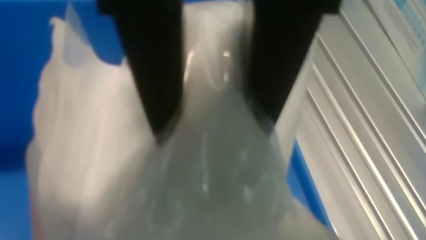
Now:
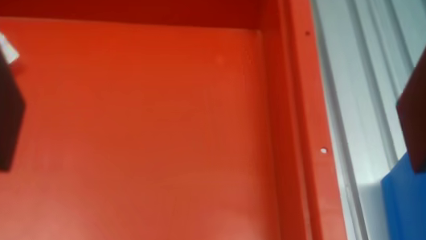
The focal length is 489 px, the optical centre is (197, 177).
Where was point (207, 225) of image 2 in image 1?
out of view
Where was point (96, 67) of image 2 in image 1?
out of view
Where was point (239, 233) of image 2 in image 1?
out of view
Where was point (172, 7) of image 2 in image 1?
out of view
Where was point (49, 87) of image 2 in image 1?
out of view
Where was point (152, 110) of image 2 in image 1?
out of view
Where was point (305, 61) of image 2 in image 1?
out of view
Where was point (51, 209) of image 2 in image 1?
out of view
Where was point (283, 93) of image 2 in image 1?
out of view
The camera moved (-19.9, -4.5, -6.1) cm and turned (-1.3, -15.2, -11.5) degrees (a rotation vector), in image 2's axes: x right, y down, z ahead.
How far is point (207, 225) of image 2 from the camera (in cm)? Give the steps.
Same point in image 1: out of view, so can't triangulate
Depth by eye ≈ 37.4 cm
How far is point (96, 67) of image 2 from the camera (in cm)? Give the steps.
Same point in image 1: out of view, so can't triangulate
Depth by eye ≈ 43.5 cm
